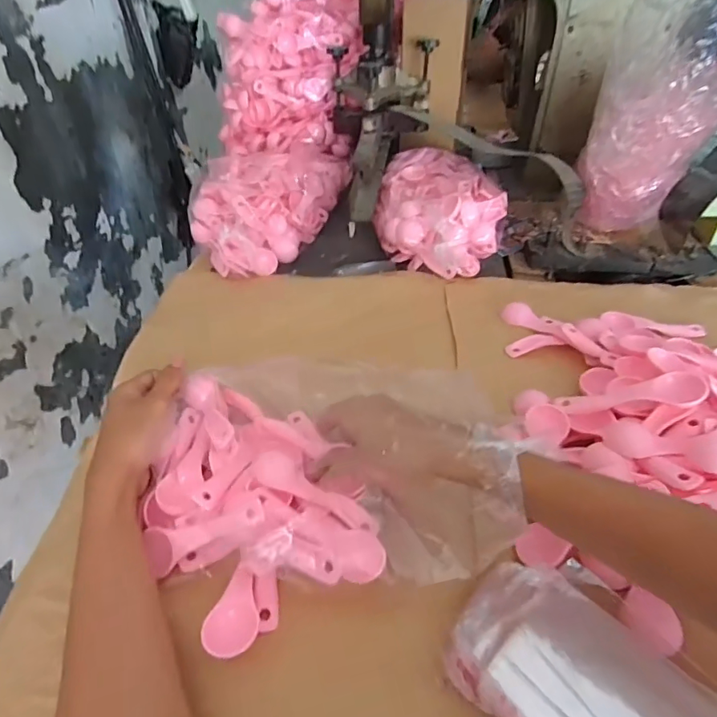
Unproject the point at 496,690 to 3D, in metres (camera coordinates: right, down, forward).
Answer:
(0.079, 0.189, 0.273)

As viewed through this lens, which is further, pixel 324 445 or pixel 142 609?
pixel 324 445

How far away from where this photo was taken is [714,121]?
1.710 ft

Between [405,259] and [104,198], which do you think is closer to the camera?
[405,259]

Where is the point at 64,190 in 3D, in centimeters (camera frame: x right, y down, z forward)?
(-61.7, -35.3, 100.5)

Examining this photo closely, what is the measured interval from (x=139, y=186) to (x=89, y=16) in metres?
0.364

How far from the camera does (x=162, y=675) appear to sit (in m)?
0.269

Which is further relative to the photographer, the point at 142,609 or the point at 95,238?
the point at 95,238

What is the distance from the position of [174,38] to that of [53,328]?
87.0 centimetres

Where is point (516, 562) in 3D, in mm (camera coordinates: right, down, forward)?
(117, 150, 352)

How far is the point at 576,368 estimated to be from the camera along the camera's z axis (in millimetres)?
494

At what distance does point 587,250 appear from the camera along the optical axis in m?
0.629

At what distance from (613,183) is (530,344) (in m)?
0.275

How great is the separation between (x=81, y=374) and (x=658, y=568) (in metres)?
1.157

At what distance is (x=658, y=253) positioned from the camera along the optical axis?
62.7cm

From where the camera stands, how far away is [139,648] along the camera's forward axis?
27.7 cm

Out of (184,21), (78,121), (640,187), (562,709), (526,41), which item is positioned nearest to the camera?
(562,709)

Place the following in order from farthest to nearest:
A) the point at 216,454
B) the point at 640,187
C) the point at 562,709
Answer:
the point at 640,187
the point at 216,454
the point at 562,709

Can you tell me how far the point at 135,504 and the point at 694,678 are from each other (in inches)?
15.21

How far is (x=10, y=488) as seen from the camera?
0.921 metres

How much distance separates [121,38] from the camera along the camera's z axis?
3.741 feet

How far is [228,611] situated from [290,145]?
31.14 inches

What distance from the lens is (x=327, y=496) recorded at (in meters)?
0.376
